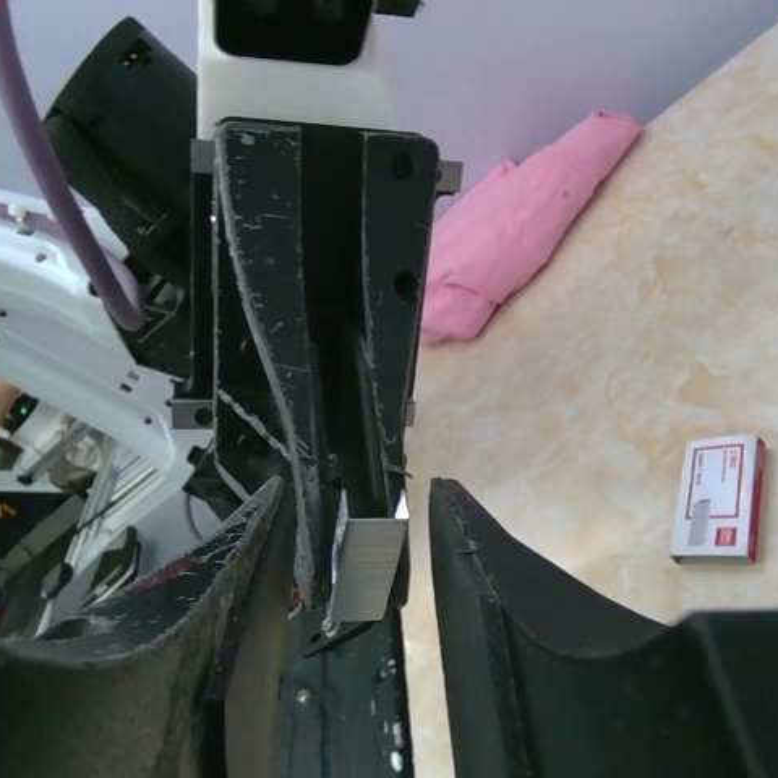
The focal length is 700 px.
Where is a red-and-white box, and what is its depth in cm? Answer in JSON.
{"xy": [715, 534], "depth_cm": 34.6}
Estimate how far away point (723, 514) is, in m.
0.349
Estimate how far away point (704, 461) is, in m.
0.373
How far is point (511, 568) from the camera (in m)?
0.094
